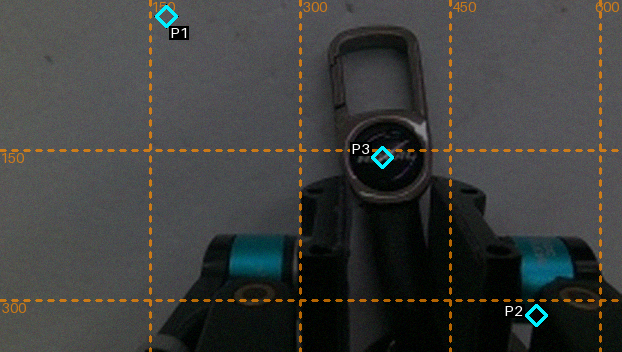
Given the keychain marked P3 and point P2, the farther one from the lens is the keychain marked P3.
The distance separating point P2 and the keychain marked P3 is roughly 3.9 cm.
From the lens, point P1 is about 12.4 cm away.
